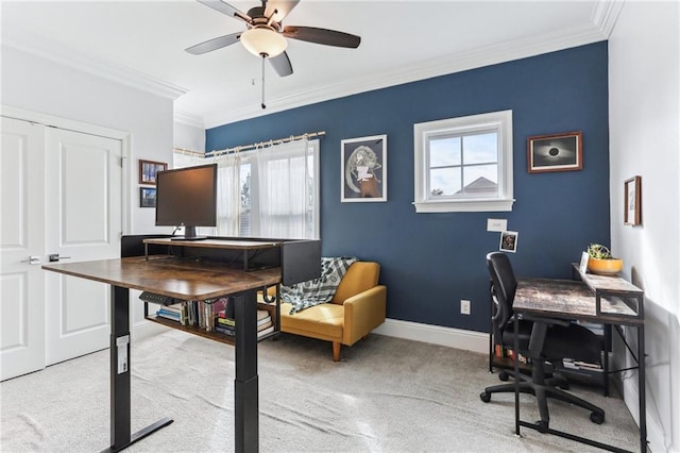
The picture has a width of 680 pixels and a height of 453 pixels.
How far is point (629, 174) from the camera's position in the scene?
2.12m

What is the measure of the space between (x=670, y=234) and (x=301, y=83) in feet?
10.8

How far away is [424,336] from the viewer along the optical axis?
3.26 meters

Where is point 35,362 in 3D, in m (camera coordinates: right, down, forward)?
(-2.50, 1.11, 2.71)

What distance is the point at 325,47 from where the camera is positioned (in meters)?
2.87

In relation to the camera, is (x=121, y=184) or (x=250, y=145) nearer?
(x=121, y=184)

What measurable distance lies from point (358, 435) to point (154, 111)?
3684 millimetres

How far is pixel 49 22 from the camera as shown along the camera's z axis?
8.18 feet

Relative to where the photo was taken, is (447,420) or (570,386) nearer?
(447,420)

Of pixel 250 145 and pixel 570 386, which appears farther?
pixel 250 145

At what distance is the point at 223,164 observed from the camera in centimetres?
459

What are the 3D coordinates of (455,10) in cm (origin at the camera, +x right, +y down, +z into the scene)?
(82, -154, 235)

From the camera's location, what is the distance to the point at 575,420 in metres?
1.98

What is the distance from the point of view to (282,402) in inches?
86.7

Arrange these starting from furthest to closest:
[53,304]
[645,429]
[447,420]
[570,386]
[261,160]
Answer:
[261,160], [53,304], [570,386], [447,420], [645,429]

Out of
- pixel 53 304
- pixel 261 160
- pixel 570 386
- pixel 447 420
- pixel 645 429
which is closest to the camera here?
pixel 645 429

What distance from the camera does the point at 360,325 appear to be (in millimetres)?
2906

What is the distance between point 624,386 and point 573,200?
135 cm

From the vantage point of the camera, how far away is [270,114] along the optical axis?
425 cm

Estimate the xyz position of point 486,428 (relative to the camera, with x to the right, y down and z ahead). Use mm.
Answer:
(852, 1174, 1925)

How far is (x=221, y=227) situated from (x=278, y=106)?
6.00ft

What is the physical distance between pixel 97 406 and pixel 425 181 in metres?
3.14

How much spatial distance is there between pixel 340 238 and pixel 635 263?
2.53 m
